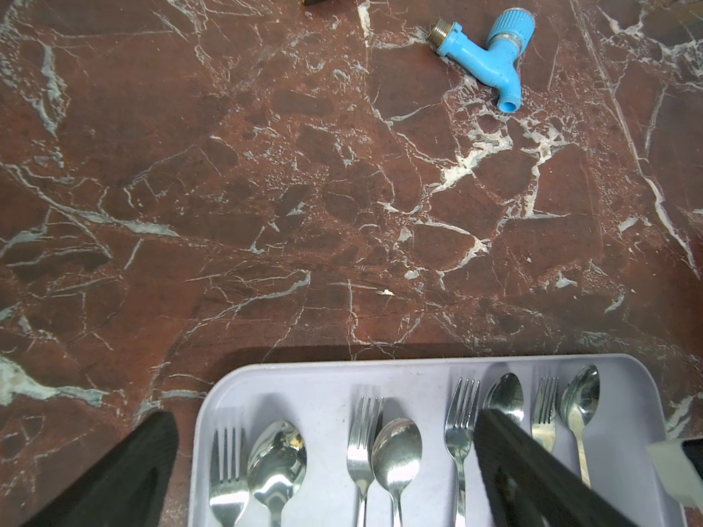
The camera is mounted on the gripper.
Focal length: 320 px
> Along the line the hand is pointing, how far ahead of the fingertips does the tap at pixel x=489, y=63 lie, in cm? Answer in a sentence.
In the pointing direction, the distance still to close between the jaws and the tap at pixel x=489, y=63 is 27.9 cm.
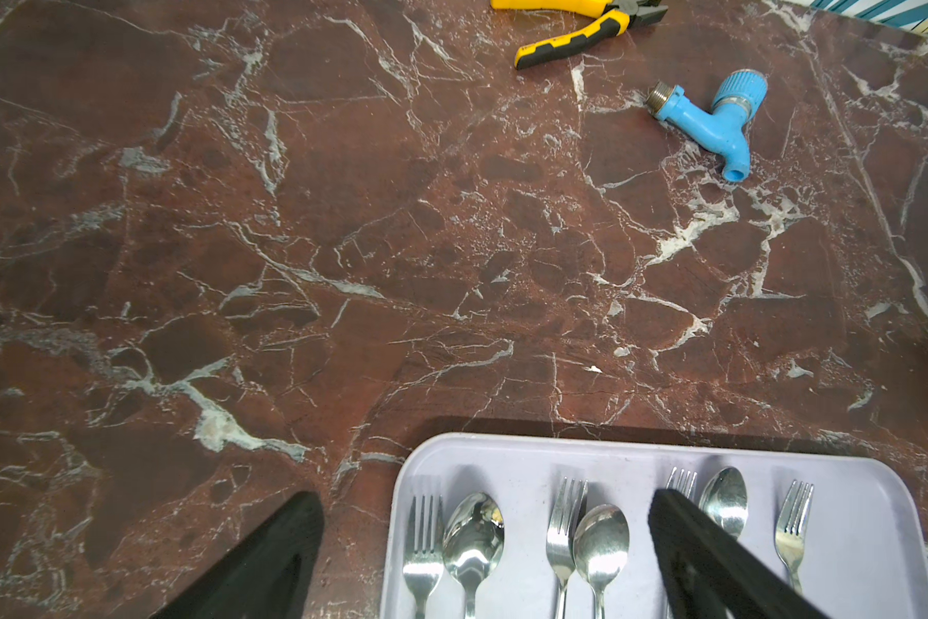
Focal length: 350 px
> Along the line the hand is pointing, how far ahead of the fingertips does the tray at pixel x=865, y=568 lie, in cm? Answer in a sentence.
In the pointing direction, the distance still to close between the jaws and the tray at pixel x=865, y=568 is 8.2 cm.
